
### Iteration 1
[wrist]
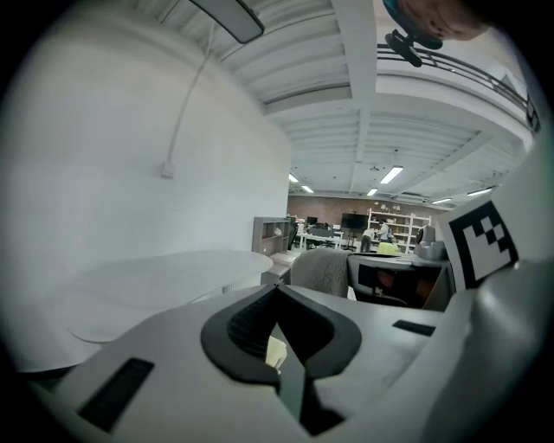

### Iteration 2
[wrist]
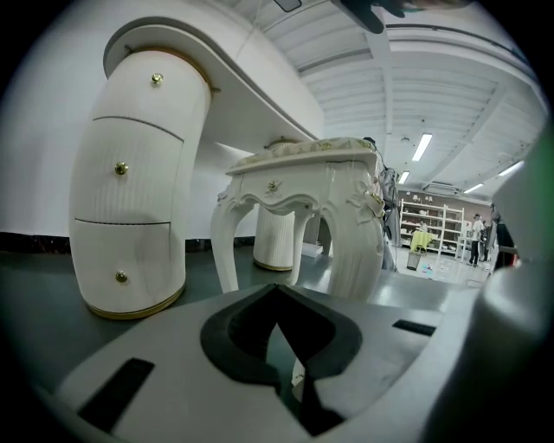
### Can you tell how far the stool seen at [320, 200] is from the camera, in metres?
About 0.14 m

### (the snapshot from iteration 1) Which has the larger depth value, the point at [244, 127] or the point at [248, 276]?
The point at [244, 127]

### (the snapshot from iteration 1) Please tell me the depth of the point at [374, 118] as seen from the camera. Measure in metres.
About 1.36 m

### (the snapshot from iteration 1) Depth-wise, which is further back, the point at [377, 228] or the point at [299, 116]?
The point at [377, 228]

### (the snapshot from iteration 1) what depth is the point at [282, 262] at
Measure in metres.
About 1.70 m

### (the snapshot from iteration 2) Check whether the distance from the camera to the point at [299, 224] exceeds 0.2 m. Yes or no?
Yes

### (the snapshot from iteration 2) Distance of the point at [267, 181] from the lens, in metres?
About 0.19 m

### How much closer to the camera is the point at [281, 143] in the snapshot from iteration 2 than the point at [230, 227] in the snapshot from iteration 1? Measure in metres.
0.60 m

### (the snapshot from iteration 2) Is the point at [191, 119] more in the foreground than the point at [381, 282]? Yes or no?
Yes

